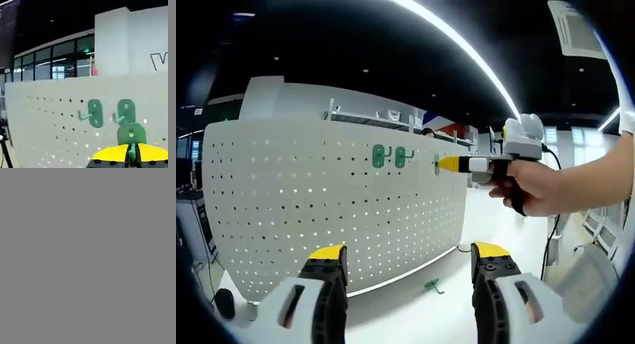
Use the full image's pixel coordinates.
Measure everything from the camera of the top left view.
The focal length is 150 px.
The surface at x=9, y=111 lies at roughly 1.4 ft from the camera.
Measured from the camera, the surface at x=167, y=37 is 7.4 ft away.
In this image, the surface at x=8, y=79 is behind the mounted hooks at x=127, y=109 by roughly 16.7 ft.
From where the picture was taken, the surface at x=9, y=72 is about 1.9 ft away.
